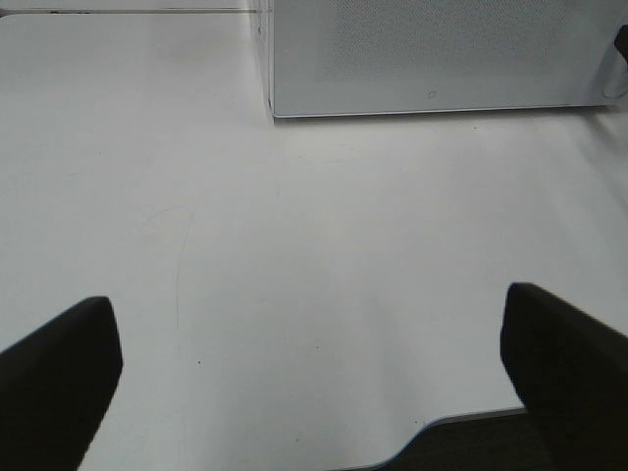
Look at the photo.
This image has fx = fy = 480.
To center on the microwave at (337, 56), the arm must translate right.
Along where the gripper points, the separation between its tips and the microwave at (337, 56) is 15.6 in.
